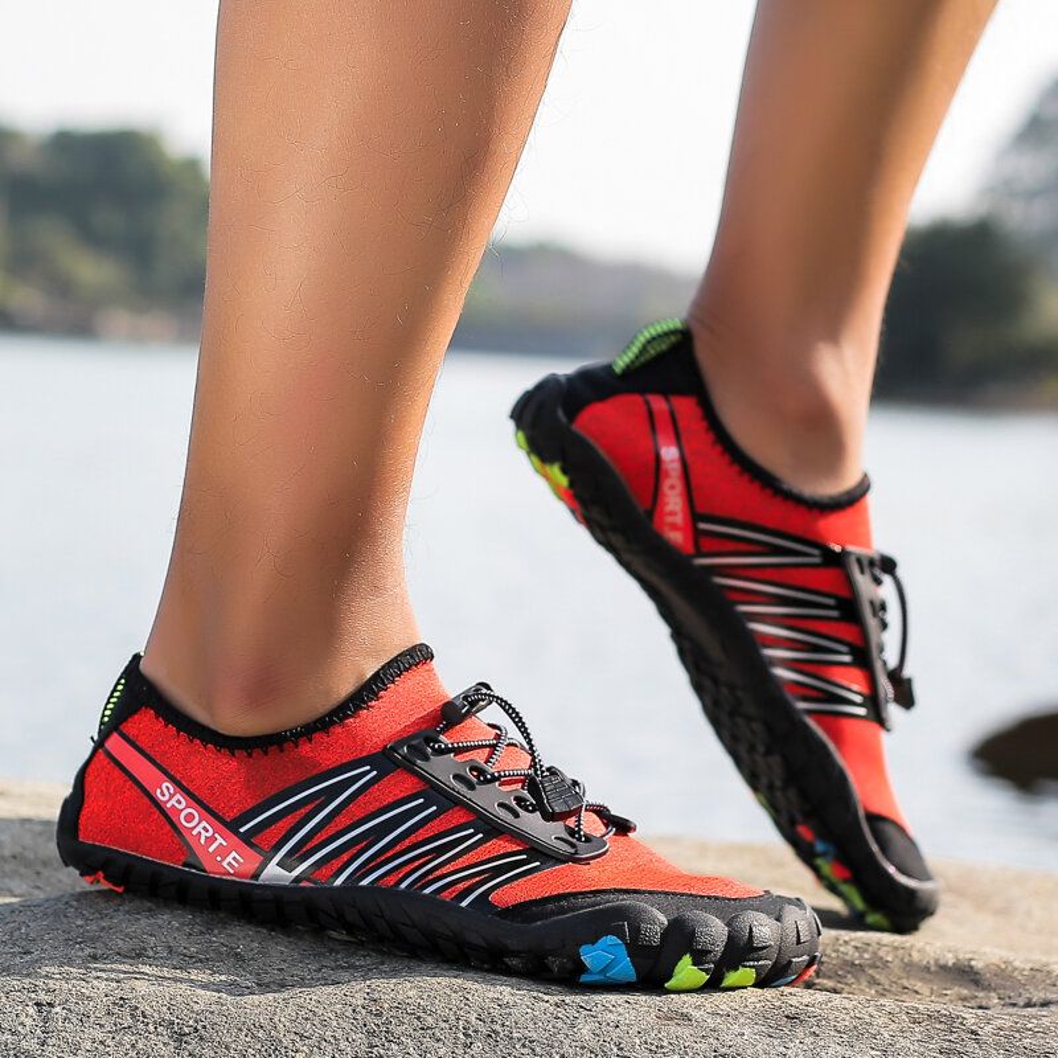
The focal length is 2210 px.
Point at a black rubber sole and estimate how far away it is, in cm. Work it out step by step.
Position in the image: (503, 935)
Edge pixels: (64, 861), (815, 962)
Size in the image = √((815 - 64)² + (962 - 861)²) = 758 px
Real size ≈ 26.5 cm
Distance = focal length × real size / size in the image = 2210 × 26.5 / 758 = 77.3 cm
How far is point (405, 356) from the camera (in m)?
0.787
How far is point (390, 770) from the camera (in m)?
0.807
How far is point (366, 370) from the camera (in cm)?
78.4
